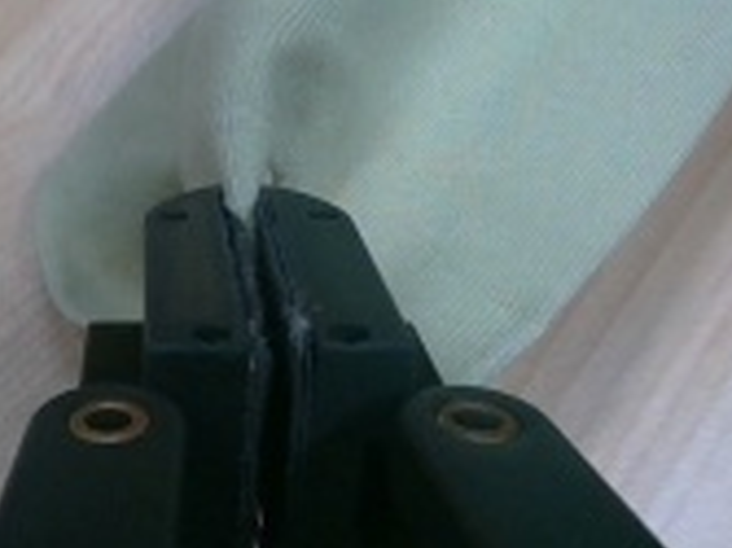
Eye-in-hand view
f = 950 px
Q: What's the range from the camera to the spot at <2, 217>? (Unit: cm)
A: 16.2
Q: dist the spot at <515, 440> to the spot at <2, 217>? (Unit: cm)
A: 11.8
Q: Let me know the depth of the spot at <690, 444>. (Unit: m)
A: 0.171
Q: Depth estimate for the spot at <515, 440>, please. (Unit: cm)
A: 7.4
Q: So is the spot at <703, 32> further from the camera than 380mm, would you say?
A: No
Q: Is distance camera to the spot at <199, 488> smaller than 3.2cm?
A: No
